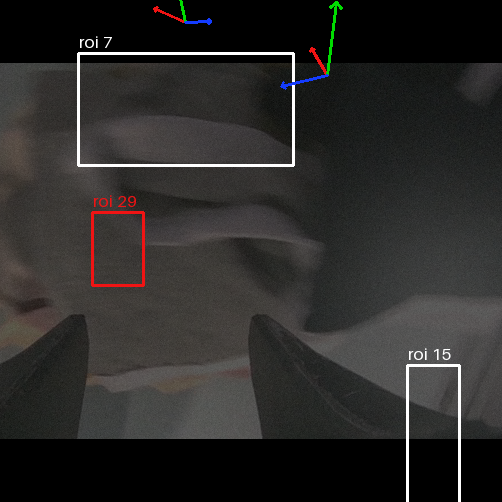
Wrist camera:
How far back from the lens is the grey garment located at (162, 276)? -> 8.8 inches
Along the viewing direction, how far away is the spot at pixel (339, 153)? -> 7.4 inches
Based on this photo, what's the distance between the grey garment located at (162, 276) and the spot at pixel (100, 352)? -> 2.4 inches
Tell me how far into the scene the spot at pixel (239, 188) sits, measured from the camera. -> 7.4 inches
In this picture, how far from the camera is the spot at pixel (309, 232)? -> 7.6 inches
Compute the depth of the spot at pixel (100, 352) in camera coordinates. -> 9.6 inches
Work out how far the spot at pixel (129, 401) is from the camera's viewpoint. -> 12.9 inches
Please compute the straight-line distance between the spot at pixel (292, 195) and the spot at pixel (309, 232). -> 0.6 inches
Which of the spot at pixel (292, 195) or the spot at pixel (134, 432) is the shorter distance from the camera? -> The spot at pixel (292, 195)
